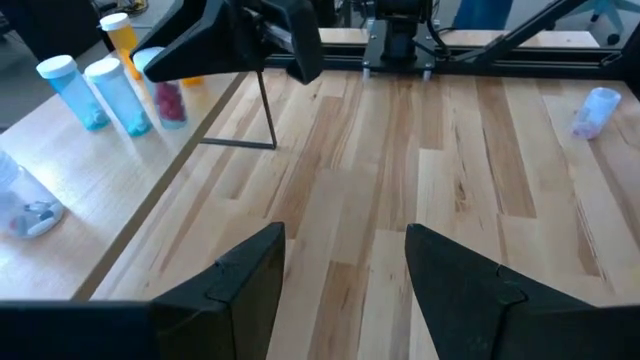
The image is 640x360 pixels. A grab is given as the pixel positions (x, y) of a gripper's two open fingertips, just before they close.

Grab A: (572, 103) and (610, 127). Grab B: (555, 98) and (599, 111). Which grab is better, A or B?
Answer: A

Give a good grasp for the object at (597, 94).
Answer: [[571, 107], [617, 121]]

